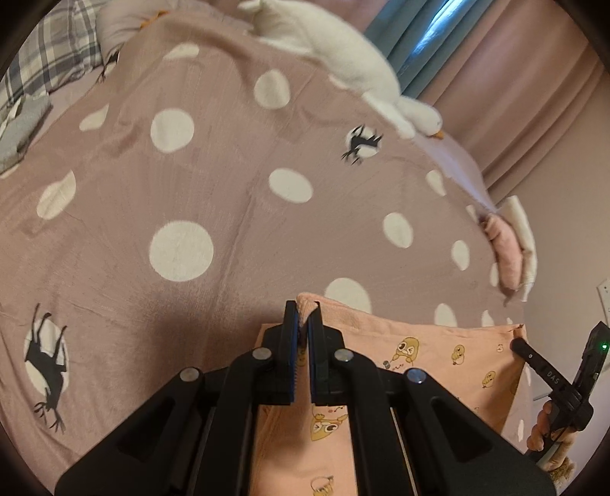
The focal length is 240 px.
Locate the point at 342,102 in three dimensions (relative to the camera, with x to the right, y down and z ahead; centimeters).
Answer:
(7.2, -29.0, 39.1)

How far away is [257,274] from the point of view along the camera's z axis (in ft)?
0.77

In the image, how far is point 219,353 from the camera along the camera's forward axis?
0.18 meters

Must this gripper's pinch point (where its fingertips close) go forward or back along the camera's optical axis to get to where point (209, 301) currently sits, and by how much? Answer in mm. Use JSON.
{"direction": "forward", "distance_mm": 67}

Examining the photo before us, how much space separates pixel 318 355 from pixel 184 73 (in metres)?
0.41

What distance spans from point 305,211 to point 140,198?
214 millimetres

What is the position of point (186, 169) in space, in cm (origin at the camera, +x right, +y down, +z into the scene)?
(-15.3, -10.3, 25.9)

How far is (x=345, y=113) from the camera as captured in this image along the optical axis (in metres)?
0.40

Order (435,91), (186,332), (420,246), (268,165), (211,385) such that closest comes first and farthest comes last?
1. (211,385)
2. (186,332)
3. (268,165)
4. (420,246)
5. (435,91)

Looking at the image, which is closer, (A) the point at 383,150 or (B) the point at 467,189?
(A) the point at 383,150

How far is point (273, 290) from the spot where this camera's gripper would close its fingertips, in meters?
0.11

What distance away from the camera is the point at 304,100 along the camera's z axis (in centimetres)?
35.7

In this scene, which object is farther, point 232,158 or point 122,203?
point 232,158

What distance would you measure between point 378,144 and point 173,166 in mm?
360

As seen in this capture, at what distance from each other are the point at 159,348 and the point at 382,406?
0.589 feet

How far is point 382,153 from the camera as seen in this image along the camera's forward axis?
408 millimetres

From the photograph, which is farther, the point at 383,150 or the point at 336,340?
the point at 383,150

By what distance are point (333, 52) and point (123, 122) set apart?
1.429ft

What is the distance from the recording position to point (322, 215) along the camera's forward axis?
326 mm

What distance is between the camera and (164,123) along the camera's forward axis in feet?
0.81

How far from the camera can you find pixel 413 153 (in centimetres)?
44.9

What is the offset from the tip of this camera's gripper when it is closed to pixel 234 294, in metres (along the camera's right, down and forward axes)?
(-0.068, 0.007, 0.082)

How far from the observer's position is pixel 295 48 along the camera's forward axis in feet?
1.16

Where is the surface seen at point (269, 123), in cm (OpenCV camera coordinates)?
(-5.9, -20.7, 34.1)

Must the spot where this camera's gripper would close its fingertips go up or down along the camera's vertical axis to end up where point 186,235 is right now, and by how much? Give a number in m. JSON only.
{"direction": "up", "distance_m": 0.050}

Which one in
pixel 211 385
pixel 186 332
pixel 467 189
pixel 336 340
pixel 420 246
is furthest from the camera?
pixel 467 189

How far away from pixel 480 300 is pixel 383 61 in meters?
0.65
